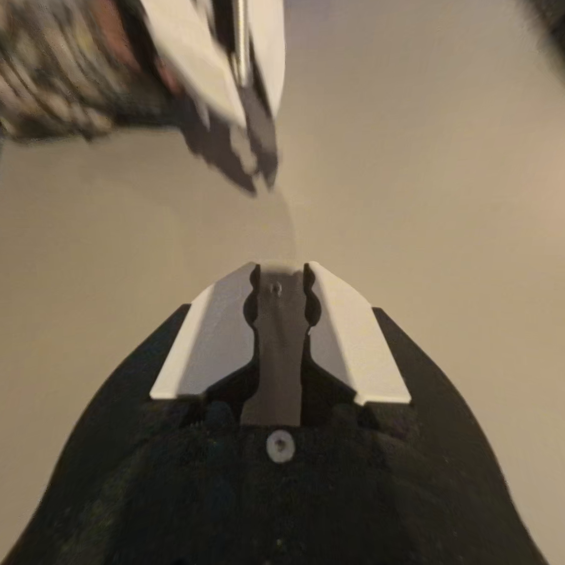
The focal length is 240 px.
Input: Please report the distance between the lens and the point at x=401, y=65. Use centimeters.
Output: About 24.9 cm.
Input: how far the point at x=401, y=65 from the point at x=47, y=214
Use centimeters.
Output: About 38.3 cm.
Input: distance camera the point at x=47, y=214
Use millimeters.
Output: About 222 mm.
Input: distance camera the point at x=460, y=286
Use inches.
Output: About 7.5 in.
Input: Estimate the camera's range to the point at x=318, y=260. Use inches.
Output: About 7.9 in.
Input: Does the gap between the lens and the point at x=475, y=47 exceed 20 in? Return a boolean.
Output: False
